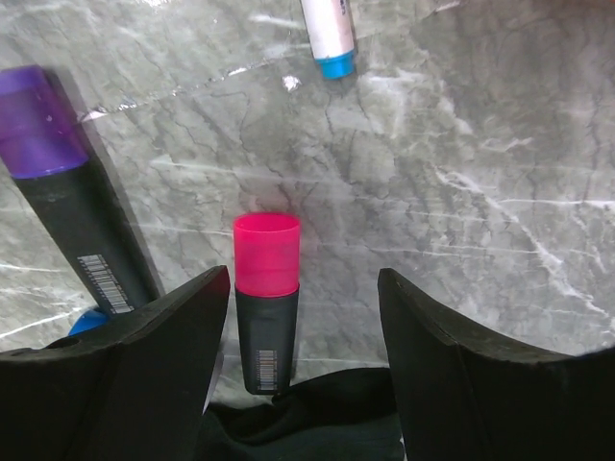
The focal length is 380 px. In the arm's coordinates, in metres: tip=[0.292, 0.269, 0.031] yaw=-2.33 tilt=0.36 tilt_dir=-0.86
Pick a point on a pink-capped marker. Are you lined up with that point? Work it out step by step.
Pink-capped marker: at (265, 298)
Spot straight below the gripper: (301, 275)
Error right in the image ≈ -0.013 m
Error up in the image ≈ -0.005 m
Image right, in the arm's axes = (cos(yaw), sin(yaw)) = (cos(-2.33), sin(-2.33)) = (-0.688, -0.725)
Image up, in the arm's axes = (-sin(yaw), cos(yaw)) = (0.725, -0.688)
Move = error right × image right + error up × image up = -0.013 × (-0.688, -0.725) + (-0.005) × (0.725, -0.688) = (0.005, 0.013) m
New position = tip + move = (0.292, 0.269) + (0.005, 0.013) = (0.297, 0.282) m
Length of the move = √(0.005² + 0.013²) = 0.014 m
Lined up (within 0.02 m)? 0.014 < 0.02, so yes
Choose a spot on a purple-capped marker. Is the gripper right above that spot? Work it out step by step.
Purple-capped marker: at (67, 192)
Spot straight below the gripper: (301, 275)
Error right in the image ≈ -0.080 m
Error up in the image ≈ 0.037 m
Image right, in the arm's axes = (cos(yaw), sin(yaw)) = (cos(-2.33), sin(-2.33)) = (-0.688, -0.725)
Image up, in the arm's axes = (-sin(yaw), cos(yaw)) = (0.725, -0.688)
Move = error right × image right + error up × image up = -0.080 × (-0.688, -0.725) + 0.037 × (0.725, -0.688) = (0.082, 0.033) m
New position = tip + move = (0.292, 0.269) + (0.082, 0.033) = (0.374, 0.302) m
Length of the move = √(0.082² + 0.033²) = 0.088 m
Lined up (within 0.02 m)? 0.088 ≥ 0.02, so no
